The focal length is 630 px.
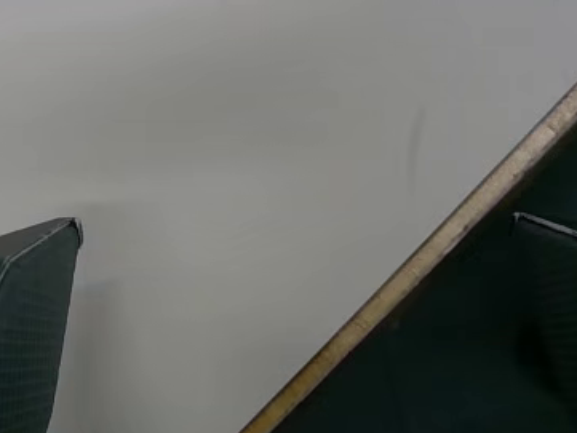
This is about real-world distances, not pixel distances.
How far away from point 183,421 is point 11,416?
36 mm

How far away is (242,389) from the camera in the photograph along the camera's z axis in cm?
10.0

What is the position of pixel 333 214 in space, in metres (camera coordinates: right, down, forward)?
(0.007, 0.000, 0.105)

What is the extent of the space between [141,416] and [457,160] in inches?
2.55

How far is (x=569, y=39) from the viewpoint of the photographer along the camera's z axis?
104 mm

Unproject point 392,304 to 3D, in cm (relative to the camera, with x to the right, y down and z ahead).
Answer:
(1.5, 1.3, 9.7)

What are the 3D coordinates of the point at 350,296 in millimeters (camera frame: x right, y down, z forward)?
(10, 12, 101)

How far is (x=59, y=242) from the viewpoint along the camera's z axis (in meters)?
0.09

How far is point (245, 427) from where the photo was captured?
0.10 meters

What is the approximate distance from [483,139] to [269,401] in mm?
53

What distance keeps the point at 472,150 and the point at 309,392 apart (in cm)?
4.5

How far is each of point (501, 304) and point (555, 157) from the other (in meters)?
0.03

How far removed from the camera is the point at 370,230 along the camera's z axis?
104 mm

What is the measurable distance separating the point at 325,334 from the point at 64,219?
0.143ft

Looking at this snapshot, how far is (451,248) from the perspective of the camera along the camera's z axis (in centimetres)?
9.9

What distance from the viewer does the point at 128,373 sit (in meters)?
0.10

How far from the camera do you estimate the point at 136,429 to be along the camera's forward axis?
3.94 inches

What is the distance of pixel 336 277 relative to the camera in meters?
0.10
